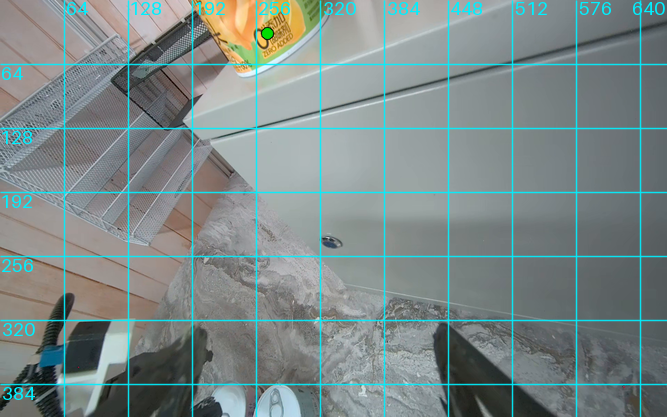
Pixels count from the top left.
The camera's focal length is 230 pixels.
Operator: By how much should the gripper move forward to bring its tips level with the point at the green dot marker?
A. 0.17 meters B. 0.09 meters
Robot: B. 0.09 meters
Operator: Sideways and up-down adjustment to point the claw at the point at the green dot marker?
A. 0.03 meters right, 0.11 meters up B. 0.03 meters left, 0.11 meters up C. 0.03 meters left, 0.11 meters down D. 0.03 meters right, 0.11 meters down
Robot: B. 0.03 meters left, 0.11 meters up
